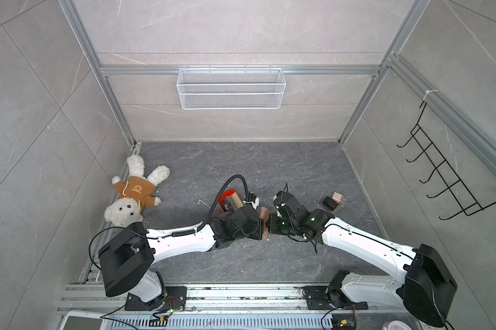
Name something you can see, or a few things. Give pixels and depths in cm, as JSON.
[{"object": "white wire mesh basket", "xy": [262, 95], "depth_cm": 100.5}, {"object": "small black pink box", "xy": [330, 203], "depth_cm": 96.0}]
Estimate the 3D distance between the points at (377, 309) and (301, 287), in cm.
24.6
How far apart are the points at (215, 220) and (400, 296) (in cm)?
44.4
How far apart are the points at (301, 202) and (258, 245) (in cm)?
28.6
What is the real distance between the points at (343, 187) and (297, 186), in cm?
21.7
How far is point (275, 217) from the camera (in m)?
0.746
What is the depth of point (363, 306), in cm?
73.2
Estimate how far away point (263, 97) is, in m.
1.003
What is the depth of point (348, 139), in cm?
123.6
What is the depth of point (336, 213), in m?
0.962
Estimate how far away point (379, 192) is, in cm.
98.4
